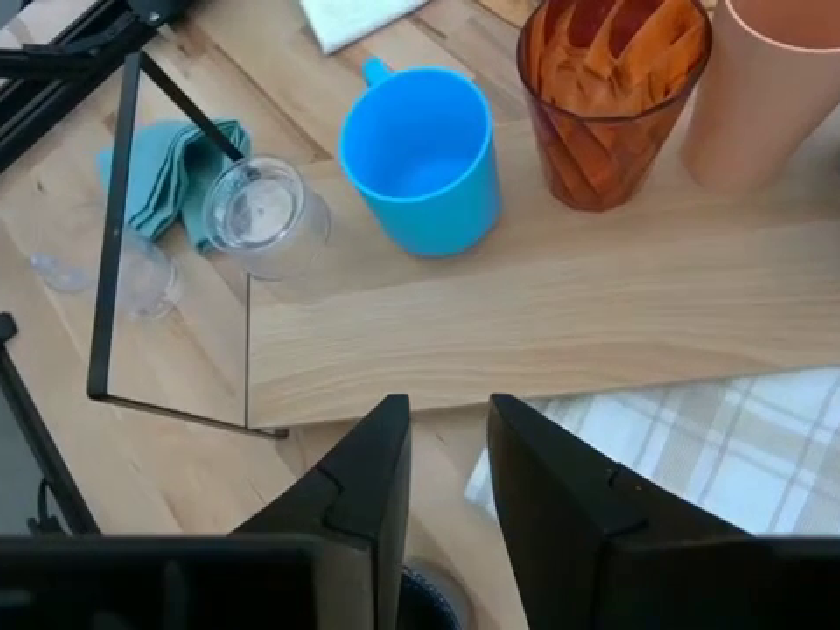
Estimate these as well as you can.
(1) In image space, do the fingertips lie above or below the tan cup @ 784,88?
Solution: The fingertips appear below the tan cup @ 784,88 in the picture.
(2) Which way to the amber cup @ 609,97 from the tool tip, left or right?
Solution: To reach the amber cup @ 609,97, the hand has to go right.
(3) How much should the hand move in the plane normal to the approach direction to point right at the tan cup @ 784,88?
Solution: In the gripper's own frame, pointing the fingers straight at the tan cup @ 784,88 calls for a shift of 16.1 centimetres to the right and 6.4 centimetres up.
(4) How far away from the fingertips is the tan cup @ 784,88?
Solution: Measured at the fingertips, my distance to the tan cup @ 784,88 is 25.1 centimetres.
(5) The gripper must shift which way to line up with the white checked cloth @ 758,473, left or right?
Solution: Relative to my fingers, the white checked cloth @ 758,473 is on my right.
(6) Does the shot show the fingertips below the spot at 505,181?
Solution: Yes.
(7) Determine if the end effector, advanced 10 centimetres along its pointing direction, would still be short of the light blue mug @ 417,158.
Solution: Yes.
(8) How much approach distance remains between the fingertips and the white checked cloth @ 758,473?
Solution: The forward offset of the white checked cloth @ 758,473 from the gripper's fingertips along the tool axis is 17.6 centimetres.
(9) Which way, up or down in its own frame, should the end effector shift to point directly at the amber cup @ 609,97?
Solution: For pointing at the amber cup @ 609,97, the required vertical shift in the gripper frame is up.
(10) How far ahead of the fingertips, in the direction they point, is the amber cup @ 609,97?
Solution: The forward distance from the fingertips along the gripper's pointing direction to the amber cup @ 609,97 is 28.0 centimetres.
